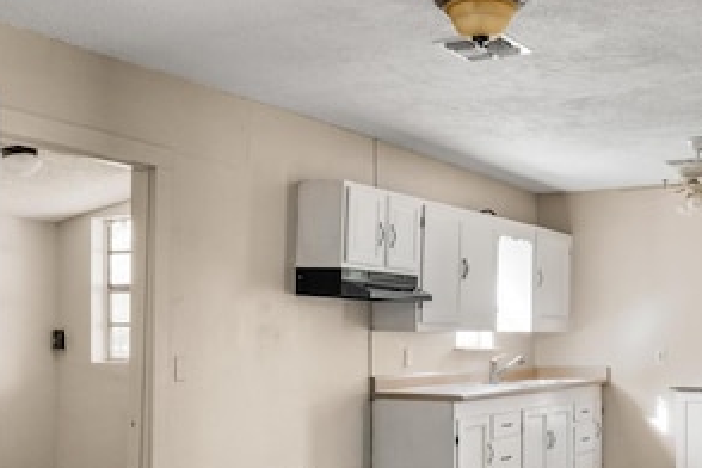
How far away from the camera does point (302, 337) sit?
5.49 meters

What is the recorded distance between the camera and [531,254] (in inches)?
288

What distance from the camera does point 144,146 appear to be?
4.65m

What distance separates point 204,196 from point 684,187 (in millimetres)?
2831

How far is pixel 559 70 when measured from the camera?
4534 mm

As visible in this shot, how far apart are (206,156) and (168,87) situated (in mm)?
372

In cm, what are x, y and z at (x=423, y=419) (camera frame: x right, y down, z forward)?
(43, 109, 576)

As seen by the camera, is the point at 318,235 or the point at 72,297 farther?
the point at 72,297

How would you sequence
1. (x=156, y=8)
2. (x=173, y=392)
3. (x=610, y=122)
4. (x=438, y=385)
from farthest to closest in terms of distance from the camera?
(x=438, y=385) > (x=610, y=122) > (x=173, y=392) > (x=156, y=8)

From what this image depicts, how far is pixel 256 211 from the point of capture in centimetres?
524

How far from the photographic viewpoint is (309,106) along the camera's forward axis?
17.5 ft

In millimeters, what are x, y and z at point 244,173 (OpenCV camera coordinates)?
(-531, -300, 5193)

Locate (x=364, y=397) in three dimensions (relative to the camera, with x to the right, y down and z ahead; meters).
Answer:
(0.08, 0.99, 5.96)

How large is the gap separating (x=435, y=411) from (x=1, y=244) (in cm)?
310

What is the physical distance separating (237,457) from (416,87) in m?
2.03

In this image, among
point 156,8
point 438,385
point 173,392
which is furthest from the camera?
point 438,385

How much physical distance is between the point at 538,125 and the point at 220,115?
1785 millimetres

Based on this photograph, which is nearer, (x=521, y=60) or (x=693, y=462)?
(x=521, y=60)

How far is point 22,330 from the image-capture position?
6777mm

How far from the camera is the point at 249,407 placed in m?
5.09

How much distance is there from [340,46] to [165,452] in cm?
198

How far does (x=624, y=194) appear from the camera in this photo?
7.80 m

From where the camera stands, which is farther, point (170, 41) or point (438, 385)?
point (438, 385)
